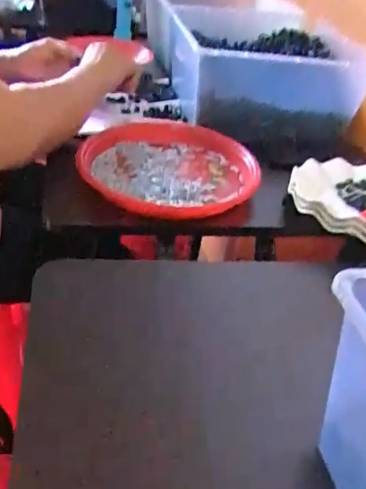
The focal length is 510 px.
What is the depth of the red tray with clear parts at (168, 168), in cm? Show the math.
Edges: (76, 168), (261, 168)
True size ≈ 25.9 cm
Size in pixels = 261 - 76 = 185 px
Depth = focal length * true size / size in pixels = 510 * 25.9 / 185 = 71.4 cm
